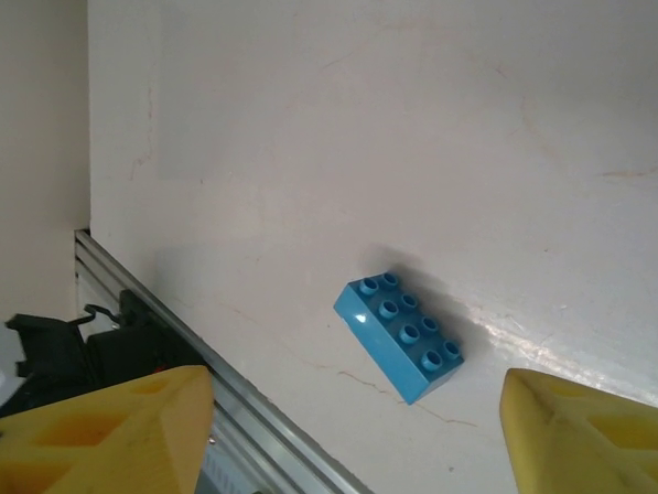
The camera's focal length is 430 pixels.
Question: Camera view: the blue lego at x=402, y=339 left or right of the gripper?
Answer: Right!

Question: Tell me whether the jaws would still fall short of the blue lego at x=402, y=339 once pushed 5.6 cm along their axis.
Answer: yep

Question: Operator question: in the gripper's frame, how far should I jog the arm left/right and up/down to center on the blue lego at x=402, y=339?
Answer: Right by 2.2 cm, then down by 6.4 cm

